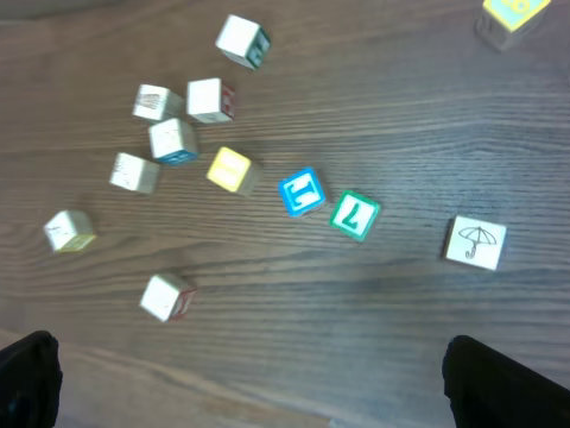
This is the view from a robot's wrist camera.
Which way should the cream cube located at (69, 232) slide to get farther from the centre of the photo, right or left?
left
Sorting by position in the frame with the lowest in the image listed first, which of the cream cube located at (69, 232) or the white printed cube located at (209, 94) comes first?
the cream cube
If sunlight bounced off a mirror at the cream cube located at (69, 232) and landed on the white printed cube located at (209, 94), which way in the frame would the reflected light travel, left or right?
right
